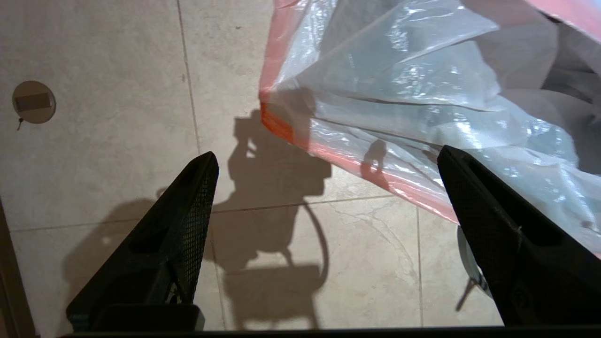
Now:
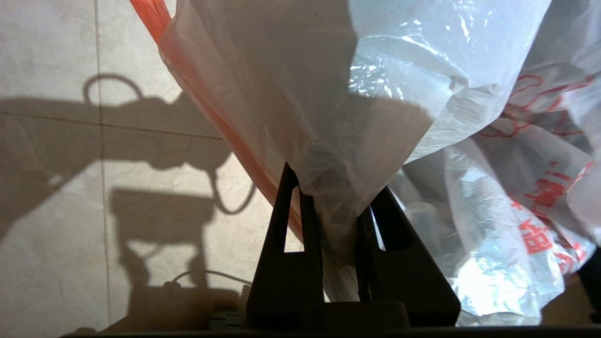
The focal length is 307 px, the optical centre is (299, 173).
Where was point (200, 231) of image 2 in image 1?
[311, 301]
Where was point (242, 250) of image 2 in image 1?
[357, 316]
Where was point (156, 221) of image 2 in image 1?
[267, 297]
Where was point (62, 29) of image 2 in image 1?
[171, 139]
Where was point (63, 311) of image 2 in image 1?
out of view
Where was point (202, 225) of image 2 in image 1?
[311, 294]
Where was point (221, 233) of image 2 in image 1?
[332, 300]
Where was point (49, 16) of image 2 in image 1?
[162, 132]
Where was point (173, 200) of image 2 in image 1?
[280, 273]
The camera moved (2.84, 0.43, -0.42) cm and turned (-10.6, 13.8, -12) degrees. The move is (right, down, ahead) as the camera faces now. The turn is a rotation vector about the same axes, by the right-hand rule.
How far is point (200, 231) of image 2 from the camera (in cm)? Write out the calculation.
In image 1: (311, 301)
Lens distortion: small
With the camera's turn undone = (311, 301) rotated by (10.6, -13.8, 12) degrees = (217, 233)
Shift in x = 217 − 200 = 17 px
Pixels from centre = 217 − 299 = -82 px
Depth = (focal length × move right − pixels from centre × move ahead) ÷ shift = (307 × 2.84 − (-82) × (-0.42)) ÷ 17 = (871.88 − 34.44) ÷ 17 = 837.44 ÷ 17 = 49.3 cm
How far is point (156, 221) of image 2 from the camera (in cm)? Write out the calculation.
In image 1: (267, 297)
Lens distortion: small
With the camera's turn undone = (267, 297) rotated by (10.6, -13.8, 12) degrees = (173, 224)
Shift in x = 173 − 156 = 17 px
Pixels from centre = 173 − 299 = -126 px
Depth = (focal length × move right − pixels from centre × move ahead) ÷ shift = (307 × 2.84 − (-126) × (-0.42)) ÷ 17 = (871.88 − 52.92) ÷ 17 = 818.96 ÷ 17 = 48.2 cm
